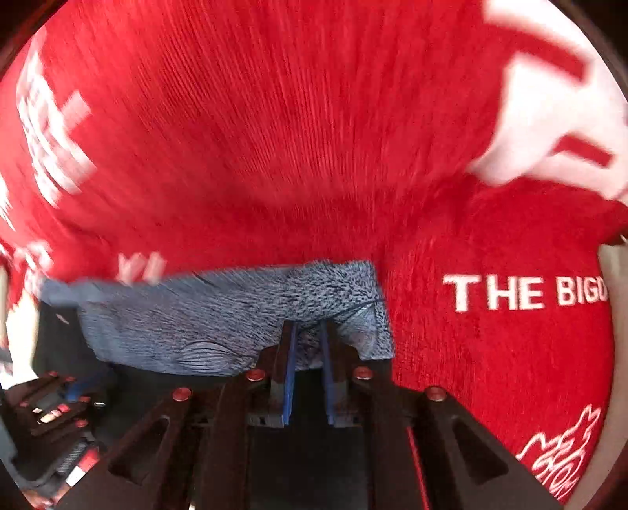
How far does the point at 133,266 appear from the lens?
21.8 cm

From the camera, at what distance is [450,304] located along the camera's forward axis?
0.431 feet

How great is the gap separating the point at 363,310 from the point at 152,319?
0.164 metres

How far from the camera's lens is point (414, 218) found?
5.80 inches

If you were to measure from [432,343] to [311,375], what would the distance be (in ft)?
0.246

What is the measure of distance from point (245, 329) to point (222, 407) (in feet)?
0.294

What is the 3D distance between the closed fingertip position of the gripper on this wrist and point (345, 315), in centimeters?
2.2

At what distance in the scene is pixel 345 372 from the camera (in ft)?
0.260

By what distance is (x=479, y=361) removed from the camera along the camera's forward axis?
11.7 cm

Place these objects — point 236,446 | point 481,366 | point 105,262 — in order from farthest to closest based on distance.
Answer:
point 105,262 → point 481,366 → point 236,446

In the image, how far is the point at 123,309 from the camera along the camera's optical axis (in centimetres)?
17.8

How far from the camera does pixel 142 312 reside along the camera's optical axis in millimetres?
173

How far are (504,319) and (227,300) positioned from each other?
0.619ft

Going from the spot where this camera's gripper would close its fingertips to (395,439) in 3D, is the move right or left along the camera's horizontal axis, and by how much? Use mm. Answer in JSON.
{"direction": "right", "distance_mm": 22}

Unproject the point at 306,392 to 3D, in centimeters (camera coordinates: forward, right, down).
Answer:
(12.4, -0.2, 7.1)

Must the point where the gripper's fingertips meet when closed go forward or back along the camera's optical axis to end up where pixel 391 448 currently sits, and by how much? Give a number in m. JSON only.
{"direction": "back", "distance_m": 0.081}

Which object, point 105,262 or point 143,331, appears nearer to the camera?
point 143,331

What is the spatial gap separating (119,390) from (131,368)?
3.5 centimetres

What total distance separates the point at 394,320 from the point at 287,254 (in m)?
0.082

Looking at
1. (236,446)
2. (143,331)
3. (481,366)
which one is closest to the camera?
(236,446)

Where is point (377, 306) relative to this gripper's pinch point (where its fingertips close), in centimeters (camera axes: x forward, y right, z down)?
(0.6, 3.8, -1.4)

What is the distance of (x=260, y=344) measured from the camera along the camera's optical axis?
0.469 feet

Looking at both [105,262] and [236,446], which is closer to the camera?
[236,446]

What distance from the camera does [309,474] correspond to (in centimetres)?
11.1

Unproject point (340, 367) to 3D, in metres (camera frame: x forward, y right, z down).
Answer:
(0.082, 0.011, 0.036)

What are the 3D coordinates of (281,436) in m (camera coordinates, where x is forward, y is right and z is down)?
(0.122, -0.017, 0.104)

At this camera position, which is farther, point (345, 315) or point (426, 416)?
point (345, 315)
